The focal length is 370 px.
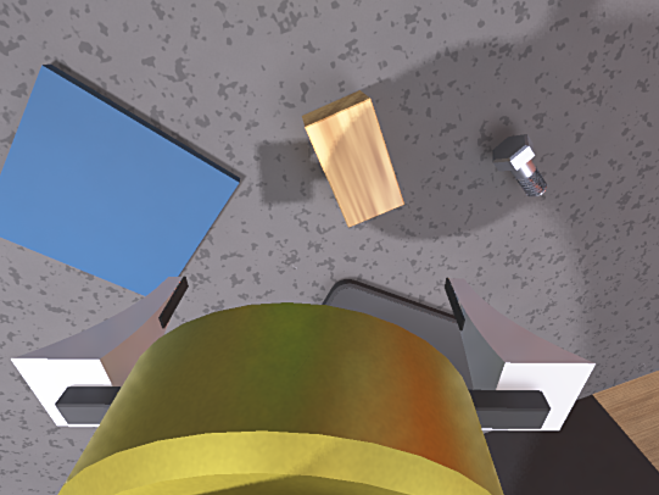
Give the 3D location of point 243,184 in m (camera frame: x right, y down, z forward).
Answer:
(-0.045, -0.033, 0.194)

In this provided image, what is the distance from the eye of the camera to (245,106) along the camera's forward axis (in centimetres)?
17.5

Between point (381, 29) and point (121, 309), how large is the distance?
0.690ft

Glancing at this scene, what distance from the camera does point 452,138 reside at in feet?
0.64

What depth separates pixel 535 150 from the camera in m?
0.20

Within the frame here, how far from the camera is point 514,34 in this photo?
0.564 feet

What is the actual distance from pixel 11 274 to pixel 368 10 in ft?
0.75

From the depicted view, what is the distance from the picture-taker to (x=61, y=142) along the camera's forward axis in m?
0.17

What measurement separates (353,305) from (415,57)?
0.14 m

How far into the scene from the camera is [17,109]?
0.16m

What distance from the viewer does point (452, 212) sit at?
21.8cm

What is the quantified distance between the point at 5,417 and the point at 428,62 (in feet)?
1.14

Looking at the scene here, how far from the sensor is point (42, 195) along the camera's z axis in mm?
178

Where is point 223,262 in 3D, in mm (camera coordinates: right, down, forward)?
(-62, 9, 217)

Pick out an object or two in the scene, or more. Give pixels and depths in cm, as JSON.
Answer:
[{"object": "tile", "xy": [104, 188], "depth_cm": 18.0}, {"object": "bolt", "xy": [520, 163], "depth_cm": 18.6}, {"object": "block", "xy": [353, 157], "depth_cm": 16.8}]
